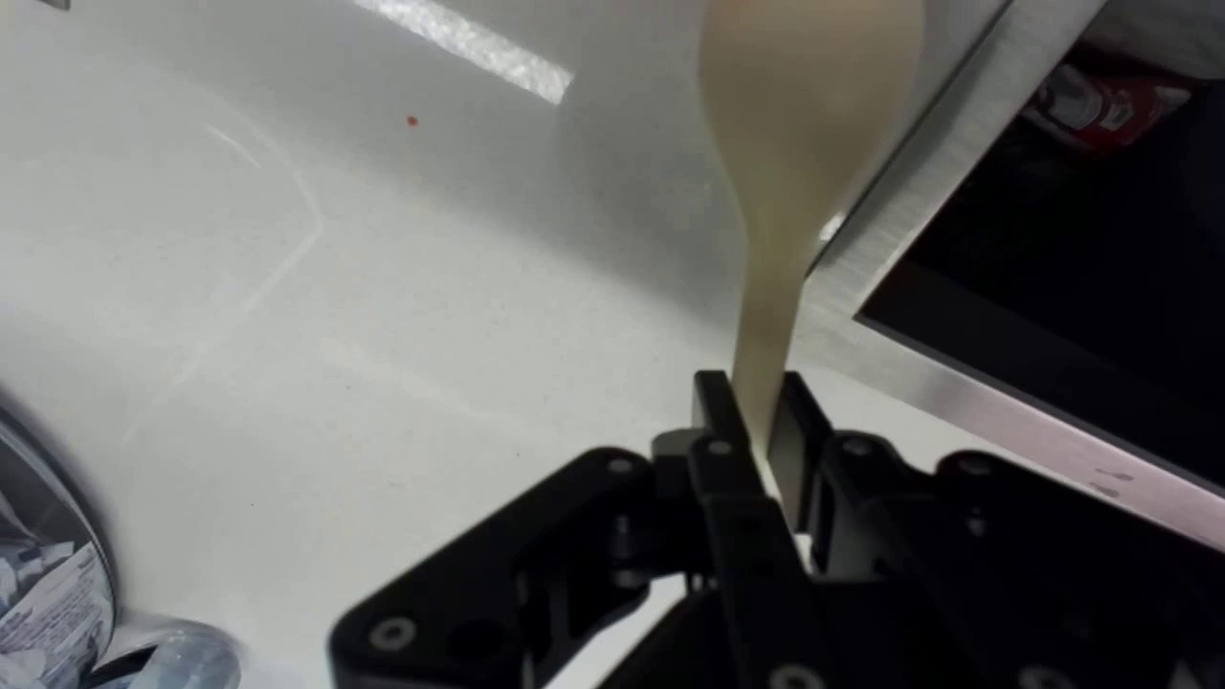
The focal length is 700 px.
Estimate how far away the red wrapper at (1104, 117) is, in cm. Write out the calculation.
True size ≈ 4.2 cm
Edge pixels: (1099, 151), (1110, 78)
Size in the image = √((1110 − 1099)² + (151 − 78)²) = 74 px
Distance = focal length × true size ÷ size in the image = 700 × 4.2 ÷ 74 = 39.7 cm
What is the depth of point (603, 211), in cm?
18.0
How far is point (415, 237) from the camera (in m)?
0.187
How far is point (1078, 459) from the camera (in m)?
0.214
